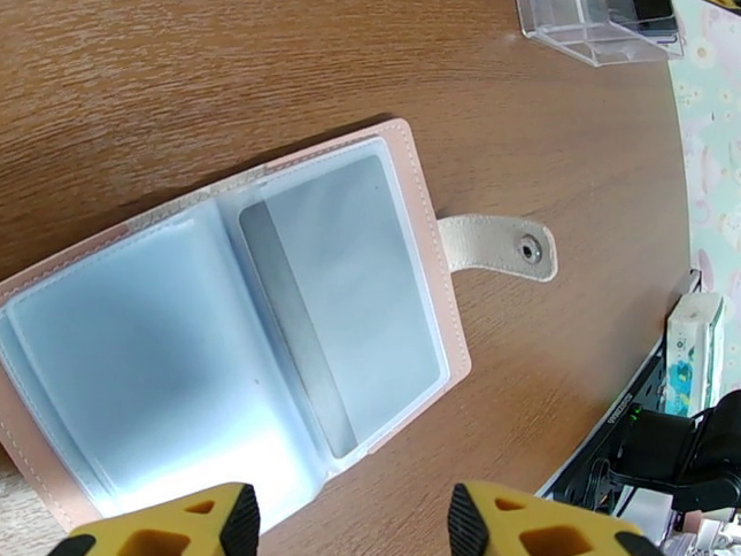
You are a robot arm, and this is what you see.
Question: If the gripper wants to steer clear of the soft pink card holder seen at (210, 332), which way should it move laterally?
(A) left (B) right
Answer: B

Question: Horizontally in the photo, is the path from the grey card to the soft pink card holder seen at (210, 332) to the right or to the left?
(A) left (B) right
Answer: A

